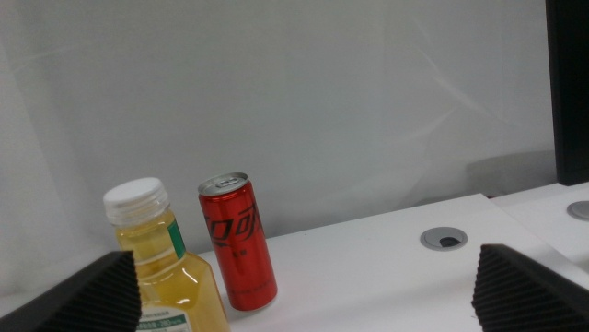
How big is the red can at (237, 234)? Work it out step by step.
Actual span ~ 15.1 cm
Opposite edges: (220, 176), (259, 307)
Span in pixels = sqrt((259 - 220)**2 + (307 - 176)**2) = 137 px
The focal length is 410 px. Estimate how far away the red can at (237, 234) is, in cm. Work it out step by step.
Depth = focal length * actual span / span in pixels = 410 * 15.1 / 137 = 45.2 cm
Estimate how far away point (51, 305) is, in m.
0.085
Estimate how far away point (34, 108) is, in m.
0.542
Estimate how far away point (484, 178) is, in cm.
68.7
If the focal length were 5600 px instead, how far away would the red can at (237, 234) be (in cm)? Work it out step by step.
Depth = focal length * actual span / span in pixels = 5600 * 15.1 / 137 = 617.2 cm
